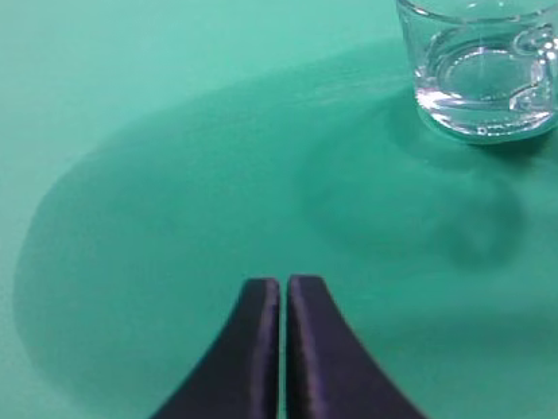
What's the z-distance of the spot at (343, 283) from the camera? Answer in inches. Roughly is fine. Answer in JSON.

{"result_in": 11}

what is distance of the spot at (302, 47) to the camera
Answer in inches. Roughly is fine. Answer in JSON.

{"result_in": 17}

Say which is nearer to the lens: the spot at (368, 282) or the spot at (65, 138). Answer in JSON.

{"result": "spot at (368, 282)"}

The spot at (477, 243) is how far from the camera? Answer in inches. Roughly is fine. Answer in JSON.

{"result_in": 11}

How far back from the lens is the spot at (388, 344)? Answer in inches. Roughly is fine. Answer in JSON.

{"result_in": 10}

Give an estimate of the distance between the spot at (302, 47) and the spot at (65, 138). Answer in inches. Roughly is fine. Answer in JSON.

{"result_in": 6}

